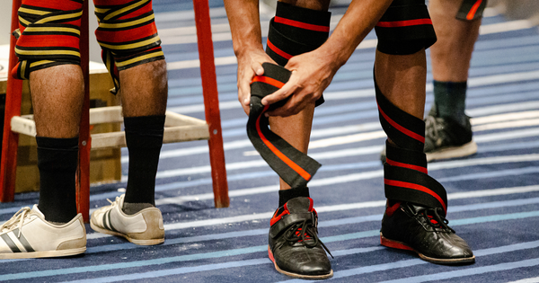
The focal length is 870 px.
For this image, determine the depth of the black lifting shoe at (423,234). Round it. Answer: 70 in
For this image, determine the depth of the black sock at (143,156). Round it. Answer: 75 in
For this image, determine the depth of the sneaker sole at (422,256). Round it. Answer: 70 in
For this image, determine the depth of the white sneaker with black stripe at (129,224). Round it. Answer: 74 in
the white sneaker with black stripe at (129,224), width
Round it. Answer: 4 in
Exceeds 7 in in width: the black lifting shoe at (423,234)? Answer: no
